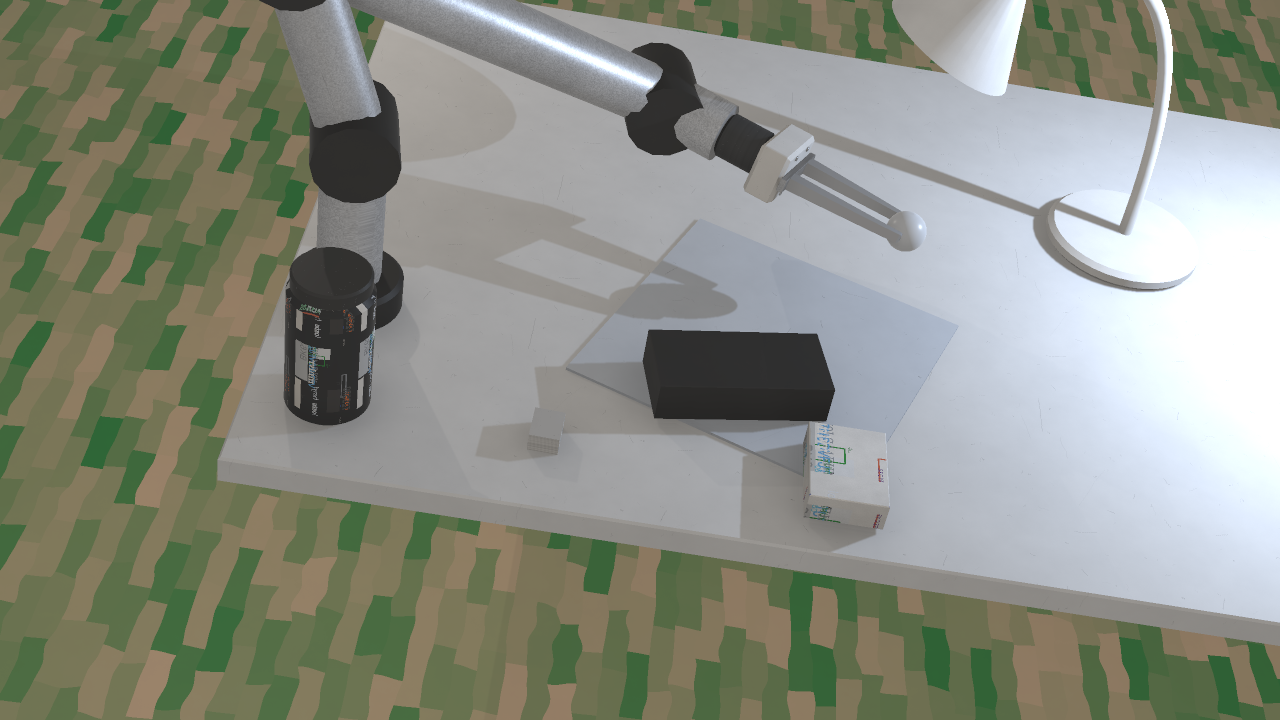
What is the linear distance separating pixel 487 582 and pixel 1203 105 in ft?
6.240

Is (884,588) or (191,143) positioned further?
(191,143)

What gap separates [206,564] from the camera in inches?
84.08

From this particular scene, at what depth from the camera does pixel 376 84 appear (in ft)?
4.837

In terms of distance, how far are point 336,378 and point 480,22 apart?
0.318 metres

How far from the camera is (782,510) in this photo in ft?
4.776

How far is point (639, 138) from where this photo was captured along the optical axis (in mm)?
1635

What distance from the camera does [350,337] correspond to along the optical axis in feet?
4.567

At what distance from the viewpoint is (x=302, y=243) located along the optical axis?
1.634m

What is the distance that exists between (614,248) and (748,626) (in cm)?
67.7

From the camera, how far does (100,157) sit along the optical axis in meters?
2.731

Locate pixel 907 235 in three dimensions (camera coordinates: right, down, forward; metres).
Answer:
(0.244, -0.114, 1.595)

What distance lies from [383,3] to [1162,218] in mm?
894

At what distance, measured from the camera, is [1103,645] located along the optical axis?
224.9 cm

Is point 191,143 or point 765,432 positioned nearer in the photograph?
point 765,432

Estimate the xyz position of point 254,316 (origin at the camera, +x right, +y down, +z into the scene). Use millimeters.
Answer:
(-550, -62, 2497)

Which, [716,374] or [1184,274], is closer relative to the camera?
[716,374]
